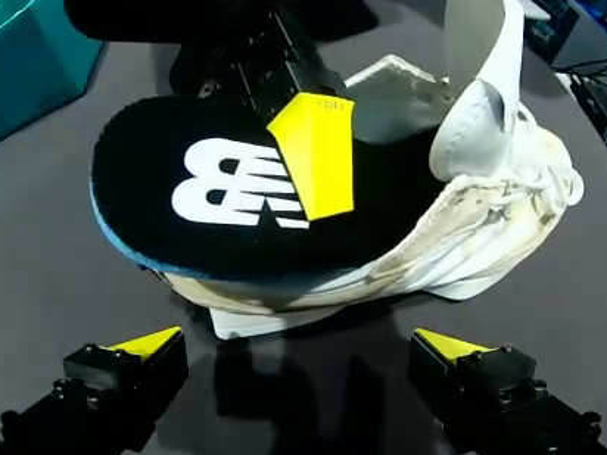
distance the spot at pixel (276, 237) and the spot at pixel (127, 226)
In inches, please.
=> My estimate is 1.6 in.
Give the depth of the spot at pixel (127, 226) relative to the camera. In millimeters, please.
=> I'd estimate 62 mm.
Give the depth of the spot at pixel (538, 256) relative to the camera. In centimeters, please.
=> About 19.3 cm.
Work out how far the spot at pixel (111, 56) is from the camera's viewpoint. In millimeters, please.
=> It's roughly 299 mm from the lens.
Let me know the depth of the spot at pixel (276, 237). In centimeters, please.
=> I'd say 8.6 cm.
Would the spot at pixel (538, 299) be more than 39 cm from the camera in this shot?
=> No.
